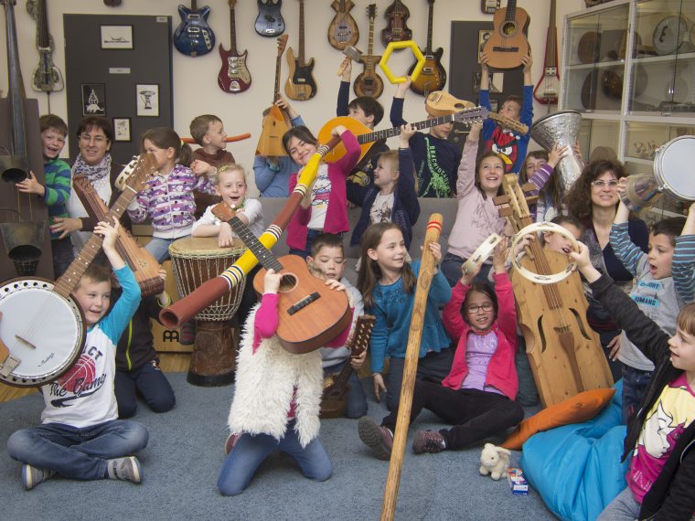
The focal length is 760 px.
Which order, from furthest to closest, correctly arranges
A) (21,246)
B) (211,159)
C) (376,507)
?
(211,159)
(21,246)
(376,507)

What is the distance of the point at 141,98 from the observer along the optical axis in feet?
24.4

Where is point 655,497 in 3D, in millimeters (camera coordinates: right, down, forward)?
(950, 733, 2317)

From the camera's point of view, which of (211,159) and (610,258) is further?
(211,159)

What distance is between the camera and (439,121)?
14.3 feet

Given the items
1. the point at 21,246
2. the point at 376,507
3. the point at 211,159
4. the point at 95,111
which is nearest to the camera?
the point at 376,507

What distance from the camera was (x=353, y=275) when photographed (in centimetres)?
460

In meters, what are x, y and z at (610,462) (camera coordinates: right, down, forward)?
(0.96, 0.74, 2.76)

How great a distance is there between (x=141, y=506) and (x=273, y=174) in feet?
9.67

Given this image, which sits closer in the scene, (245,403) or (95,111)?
(245,403)

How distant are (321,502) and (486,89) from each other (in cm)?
335

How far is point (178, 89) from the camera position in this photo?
750 centimetres

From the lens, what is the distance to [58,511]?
2821mm

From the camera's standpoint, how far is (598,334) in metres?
3.82

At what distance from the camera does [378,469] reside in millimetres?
3180

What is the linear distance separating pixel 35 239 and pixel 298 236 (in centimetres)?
145

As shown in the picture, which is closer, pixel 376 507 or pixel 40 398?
pixel 376 507

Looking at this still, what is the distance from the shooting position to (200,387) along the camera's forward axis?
418cm

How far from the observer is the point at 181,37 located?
7.36 metres

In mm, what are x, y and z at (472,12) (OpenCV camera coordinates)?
(1239, -2463, 7478)

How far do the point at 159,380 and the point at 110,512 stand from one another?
1.11m

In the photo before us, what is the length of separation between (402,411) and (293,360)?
576 mm

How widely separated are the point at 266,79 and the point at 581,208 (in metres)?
4.36
